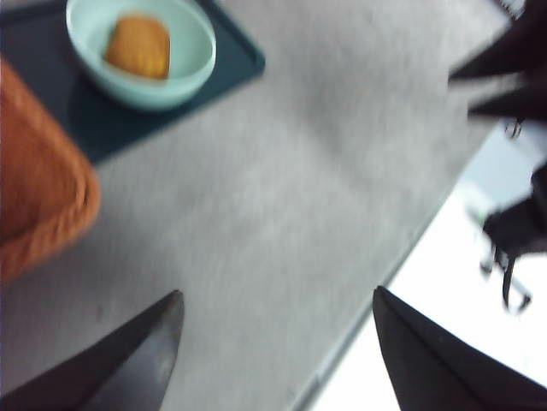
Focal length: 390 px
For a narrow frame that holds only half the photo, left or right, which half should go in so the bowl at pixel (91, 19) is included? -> Left
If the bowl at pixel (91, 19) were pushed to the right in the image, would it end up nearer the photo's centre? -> Yes
